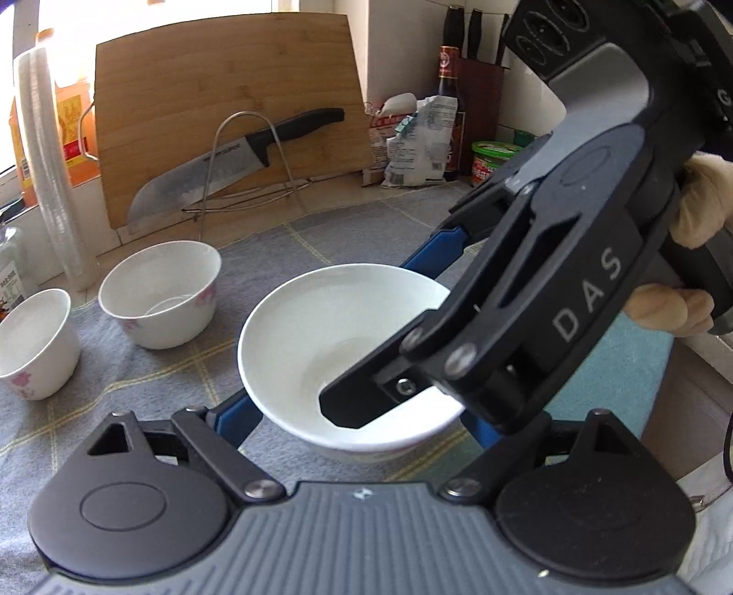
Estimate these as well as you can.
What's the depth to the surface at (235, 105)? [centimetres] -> 32.9 cm
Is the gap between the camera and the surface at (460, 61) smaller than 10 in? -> No
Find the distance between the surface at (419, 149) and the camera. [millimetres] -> 477 mm
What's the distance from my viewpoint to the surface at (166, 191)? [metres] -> 0.317 m
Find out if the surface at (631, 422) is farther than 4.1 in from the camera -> Yes
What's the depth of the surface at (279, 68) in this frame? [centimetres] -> 33.8 cm
